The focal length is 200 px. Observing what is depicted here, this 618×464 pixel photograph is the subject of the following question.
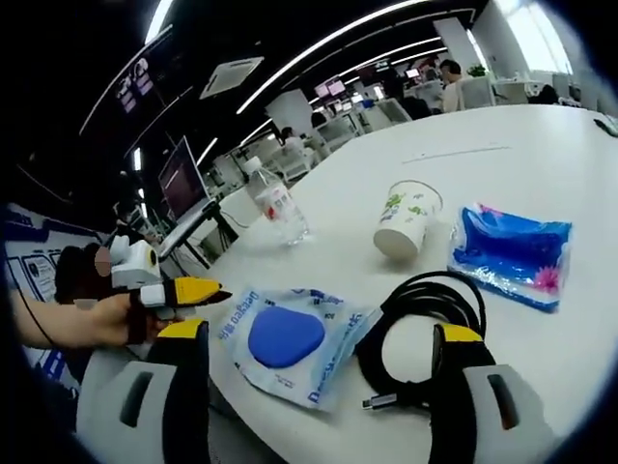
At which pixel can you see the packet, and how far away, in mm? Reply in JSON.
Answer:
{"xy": [290, 343], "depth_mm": 187}

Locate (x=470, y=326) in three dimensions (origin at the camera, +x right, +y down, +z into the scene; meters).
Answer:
(0.119, 0.071, 0.114)

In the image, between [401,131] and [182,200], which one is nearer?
[182,200]

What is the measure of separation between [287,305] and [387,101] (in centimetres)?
209.0

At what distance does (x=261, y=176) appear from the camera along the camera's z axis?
334mm

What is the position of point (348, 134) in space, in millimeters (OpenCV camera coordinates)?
(451, -1526, 2791)

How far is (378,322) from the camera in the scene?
0.541 ft

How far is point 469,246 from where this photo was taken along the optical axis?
16.6 centimetres

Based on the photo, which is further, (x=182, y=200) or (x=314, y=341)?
(x=182, y=200)

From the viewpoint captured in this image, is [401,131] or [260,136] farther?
[260,136]

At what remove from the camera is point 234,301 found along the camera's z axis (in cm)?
33.5

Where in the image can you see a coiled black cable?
(420,333)

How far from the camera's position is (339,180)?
22.63 inches

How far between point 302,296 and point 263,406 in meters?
0.146

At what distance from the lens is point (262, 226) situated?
1.933 ft

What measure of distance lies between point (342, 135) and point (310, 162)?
660 millimetres

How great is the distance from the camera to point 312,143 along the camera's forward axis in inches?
135.26

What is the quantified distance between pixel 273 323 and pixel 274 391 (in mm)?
90

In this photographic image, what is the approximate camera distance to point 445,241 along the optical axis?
20.8cm
